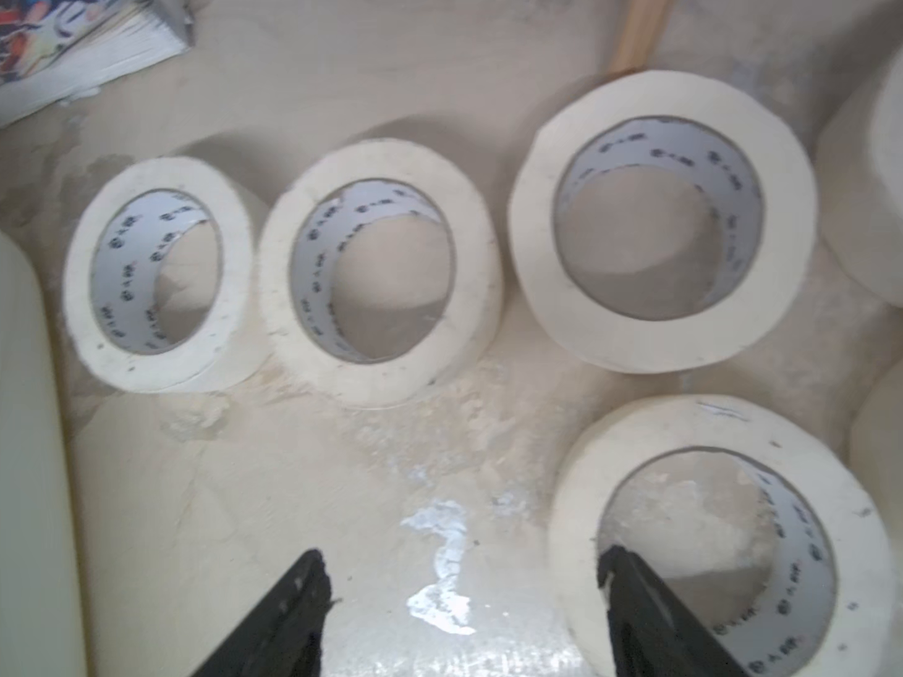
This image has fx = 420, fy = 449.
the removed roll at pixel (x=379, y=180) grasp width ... 11.4cm.
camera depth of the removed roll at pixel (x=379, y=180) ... 19.4cm.
